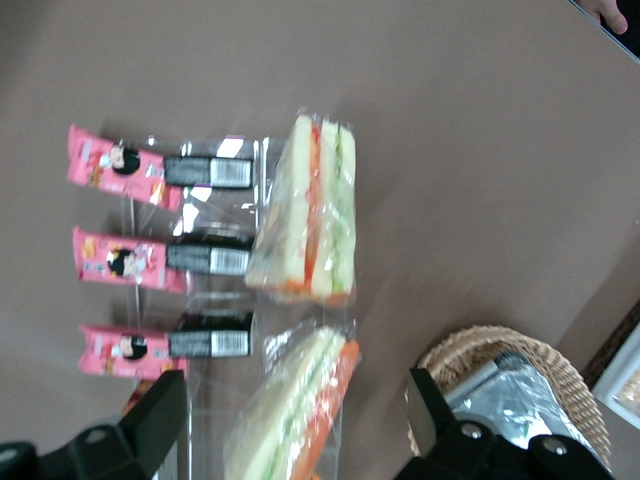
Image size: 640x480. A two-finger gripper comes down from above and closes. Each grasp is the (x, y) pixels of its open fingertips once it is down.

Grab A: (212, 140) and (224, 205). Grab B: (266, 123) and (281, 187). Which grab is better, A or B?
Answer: A

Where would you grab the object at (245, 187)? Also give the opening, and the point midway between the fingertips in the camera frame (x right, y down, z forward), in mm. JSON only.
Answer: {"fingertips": [[215, 144], [218, 200]], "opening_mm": 50, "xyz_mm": [-97, -61, 347]}

